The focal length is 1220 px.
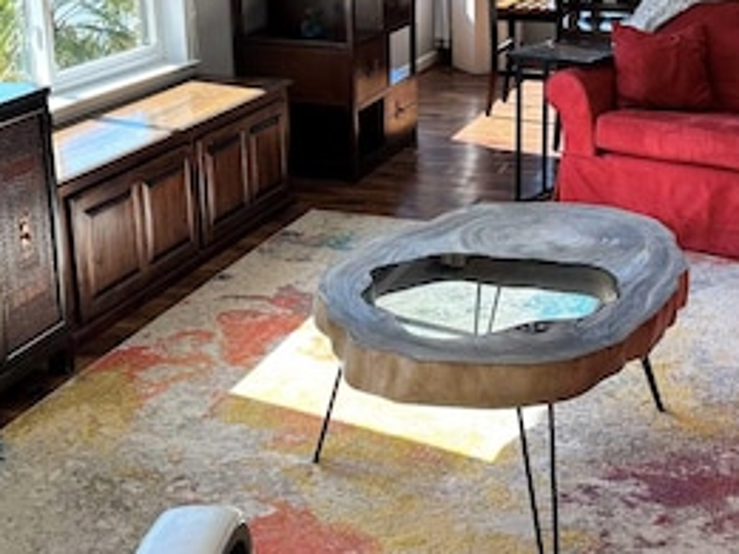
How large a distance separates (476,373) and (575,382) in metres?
0.21

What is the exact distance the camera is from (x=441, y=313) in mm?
2929

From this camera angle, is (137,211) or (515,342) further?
(137,211)

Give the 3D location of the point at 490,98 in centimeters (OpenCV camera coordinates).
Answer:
(67, -100, 669)

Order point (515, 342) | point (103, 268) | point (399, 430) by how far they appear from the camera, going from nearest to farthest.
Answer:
point (515, 342), point (399, 430), point (103, 268)

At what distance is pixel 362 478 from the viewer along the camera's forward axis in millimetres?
3070

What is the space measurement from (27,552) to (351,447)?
2.71 ft

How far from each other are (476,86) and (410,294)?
14.9 feet

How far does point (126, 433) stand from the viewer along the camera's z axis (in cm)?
336

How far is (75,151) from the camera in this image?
406 cm

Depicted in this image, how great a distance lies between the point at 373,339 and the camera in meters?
2.61

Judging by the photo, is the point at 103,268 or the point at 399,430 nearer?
the point at 399,430

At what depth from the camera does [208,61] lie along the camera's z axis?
530cm

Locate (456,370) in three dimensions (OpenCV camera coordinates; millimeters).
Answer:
(178, 188, 2481)

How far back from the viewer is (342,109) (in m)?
5.39

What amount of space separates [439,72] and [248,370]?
4.50 meters

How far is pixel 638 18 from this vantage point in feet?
15.9

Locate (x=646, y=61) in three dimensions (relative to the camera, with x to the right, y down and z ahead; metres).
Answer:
(1.08, -0.84, 4.65)

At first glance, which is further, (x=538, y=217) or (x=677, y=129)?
(x=677, y=129)

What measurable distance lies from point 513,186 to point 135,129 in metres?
1.79

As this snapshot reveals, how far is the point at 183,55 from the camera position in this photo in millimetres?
5126

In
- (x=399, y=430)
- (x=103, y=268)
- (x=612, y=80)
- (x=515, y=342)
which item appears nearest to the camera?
(x=515, y=342)

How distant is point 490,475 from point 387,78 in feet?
9.98
